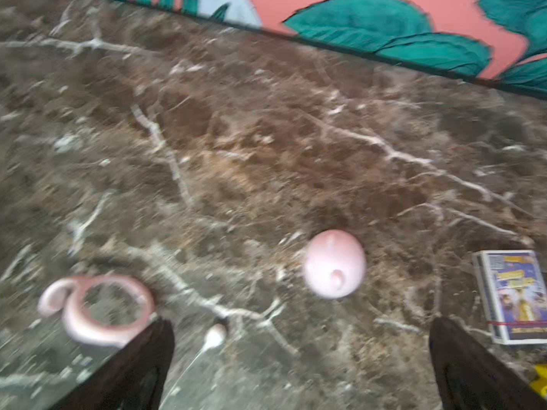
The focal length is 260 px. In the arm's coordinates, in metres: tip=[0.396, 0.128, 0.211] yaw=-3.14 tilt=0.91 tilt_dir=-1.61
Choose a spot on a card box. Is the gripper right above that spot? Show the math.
Card box: pixel (517, 296)
Spot straight below the gripper: (287, 324)
Error right in the image ≈ 0.248 m
Error up in the image ≈ 0.028 m
Image right, in the arm's axes = (cos(yaw), sin(yaw)) = (cos(-3.14), sin(-3.14)) = (-1.000, -0.002)
Image up, in the arm's axes = (-sin(yaw), cos(yaw)) = (0.002, -1.000)
Move = error right × image right + error up × image up = 0.248 × (-1.000, -0.002) + 0.028 × (0.002, -1.000) = (-0.248, -0.028) m
New position = tip + move = (0.396, 0.128) + (-0.248, -0.028) = (0.148, 0.100) m
Length of the move = √((-0.248)² + (-0.028)²) = 0.250 m
Lined up (within 0.02 m)? 0.250 ≥ 0.02, so no
